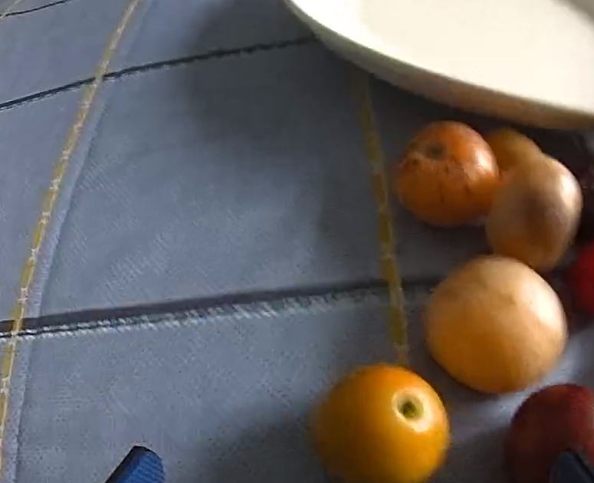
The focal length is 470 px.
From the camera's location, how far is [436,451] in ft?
0.365

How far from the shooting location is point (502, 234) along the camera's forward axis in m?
0.147

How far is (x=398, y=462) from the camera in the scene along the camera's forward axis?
108 millimetres

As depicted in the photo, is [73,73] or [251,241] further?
[73,73]

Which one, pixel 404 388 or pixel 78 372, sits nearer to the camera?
pixel 404 388

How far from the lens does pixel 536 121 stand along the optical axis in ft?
0.568

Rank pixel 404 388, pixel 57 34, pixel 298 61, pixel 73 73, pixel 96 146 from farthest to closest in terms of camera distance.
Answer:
pixel 57 34 > pixel 73 73 > pixel 298 61 > pixel 96 146 > pixel 404 388

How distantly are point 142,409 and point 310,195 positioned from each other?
106 millimetres

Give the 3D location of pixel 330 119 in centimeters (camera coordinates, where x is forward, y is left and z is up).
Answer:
(22.0, -1.5, 5.8)

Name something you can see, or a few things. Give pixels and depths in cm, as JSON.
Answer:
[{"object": "small orange", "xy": [382, 429], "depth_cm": 10.8}]

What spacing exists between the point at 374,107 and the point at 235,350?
13.4cm

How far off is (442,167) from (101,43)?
25.8 centimetres

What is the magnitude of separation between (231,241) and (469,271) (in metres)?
0.092

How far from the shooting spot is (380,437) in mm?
108

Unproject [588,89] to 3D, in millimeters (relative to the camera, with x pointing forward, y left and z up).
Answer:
(215, -155, 91)

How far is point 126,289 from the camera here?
17.8 cm

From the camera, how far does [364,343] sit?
0.512 ft

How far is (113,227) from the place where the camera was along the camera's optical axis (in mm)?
197
